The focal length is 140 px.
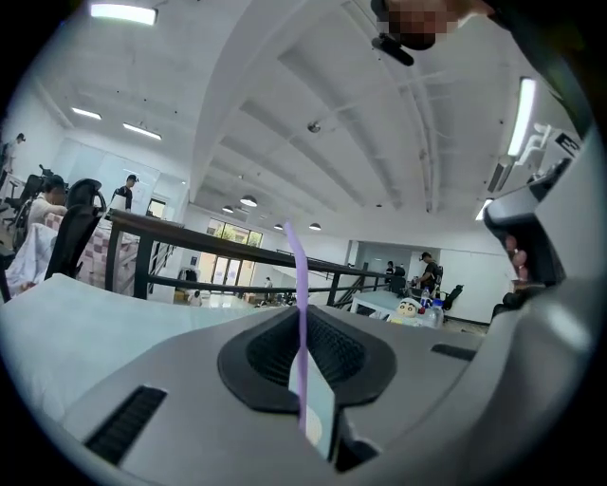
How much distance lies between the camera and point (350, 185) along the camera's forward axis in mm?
4743

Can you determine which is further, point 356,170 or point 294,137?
point 356,170

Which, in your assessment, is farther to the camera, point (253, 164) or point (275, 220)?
point (275, 220)

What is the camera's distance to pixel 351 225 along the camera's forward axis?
6186 millimetres

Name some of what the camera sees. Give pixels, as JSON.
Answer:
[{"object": "straw", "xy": [300, 274]}]

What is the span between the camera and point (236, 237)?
681.7cm

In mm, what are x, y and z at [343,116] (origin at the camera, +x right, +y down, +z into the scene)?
(754, -2290, 2092)

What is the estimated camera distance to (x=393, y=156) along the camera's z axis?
2.690 meters

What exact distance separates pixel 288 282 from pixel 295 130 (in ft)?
23.179

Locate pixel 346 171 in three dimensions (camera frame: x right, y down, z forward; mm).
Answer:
(1331, -2104, 4001)

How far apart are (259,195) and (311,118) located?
14.690 feet

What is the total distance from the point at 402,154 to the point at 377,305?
10.619 ft

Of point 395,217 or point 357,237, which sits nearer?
point 395,217

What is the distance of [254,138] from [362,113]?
268.7 centimetres

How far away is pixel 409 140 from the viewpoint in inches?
81.86

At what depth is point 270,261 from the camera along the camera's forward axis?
32.59 inches

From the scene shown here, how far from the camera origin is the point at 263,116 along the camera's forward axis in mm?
2470

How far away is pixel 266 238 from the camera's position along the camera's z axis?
24.363 feet
